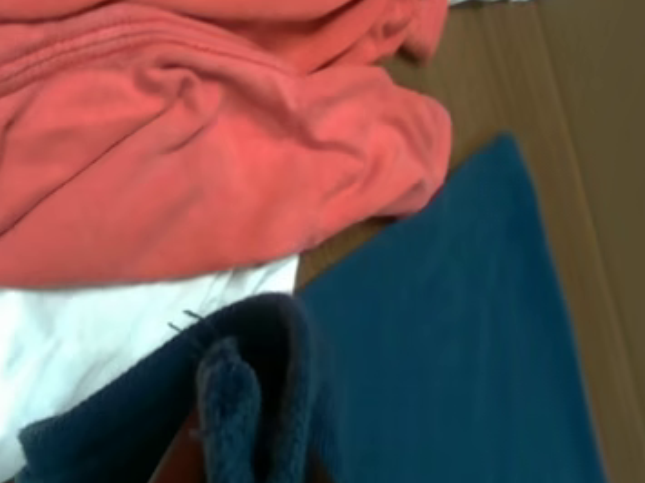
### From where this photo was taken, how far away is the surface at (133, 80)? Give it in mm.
161

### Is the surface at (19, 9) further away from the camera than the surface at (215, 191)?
no

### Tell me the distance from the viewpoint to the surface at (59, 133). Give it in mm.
148

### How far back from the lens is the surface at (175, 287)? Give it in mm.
178

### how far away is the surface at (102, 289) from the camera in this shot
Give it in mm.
161

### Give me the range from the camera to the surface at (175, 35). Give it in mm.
167

